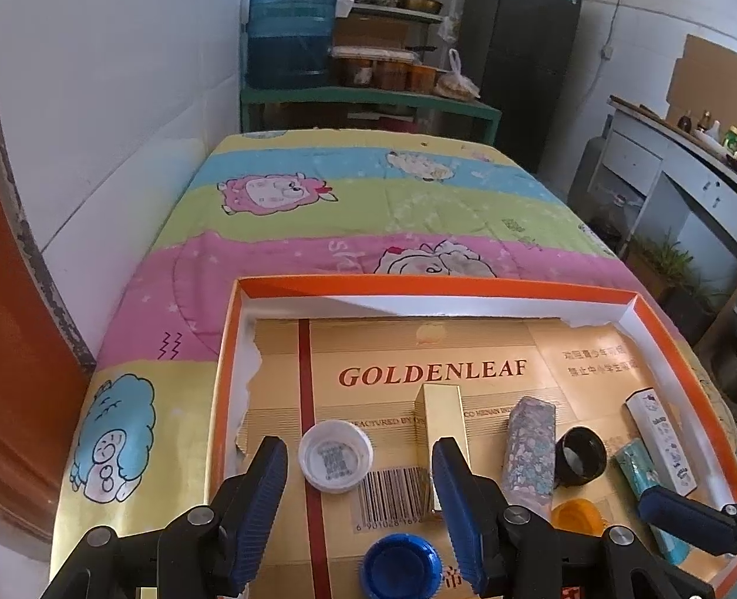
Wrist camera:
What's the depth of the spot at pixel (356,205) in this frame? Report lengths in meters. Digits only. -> 0.345
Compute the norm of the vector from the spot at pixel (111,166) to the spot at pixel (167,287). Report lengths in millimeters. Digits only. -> 107
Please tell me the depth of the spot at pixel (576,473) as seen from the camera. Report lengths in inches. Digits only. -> 5.5
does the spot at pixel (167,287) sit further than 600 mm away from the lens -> No.
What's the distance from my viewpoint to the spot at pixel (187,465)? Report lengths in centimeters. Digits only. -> 13.6
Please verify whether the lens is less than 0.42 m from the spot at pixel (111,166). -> Yes.
